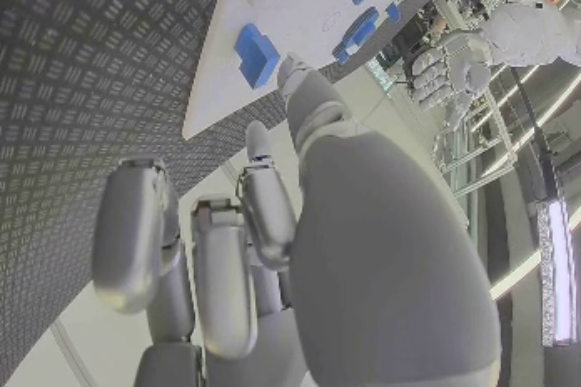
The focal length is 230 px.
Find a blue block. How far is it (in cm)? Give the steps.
Location: (259, 57)
Edge pixels: (241, 64), (270, 44)
Size in pixels = sqrt((270 - 241)^2 + (64 - 44)^2) = 35 px
True size ≈ 1.9 cm
Depth = focal length * true size / size in pixels = 230 * 1.9 / 35 = 12.5 cm
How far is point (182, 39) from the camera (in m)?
0.095
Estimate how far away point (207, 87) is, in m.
0.139
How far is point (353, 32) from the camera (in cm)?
27.4
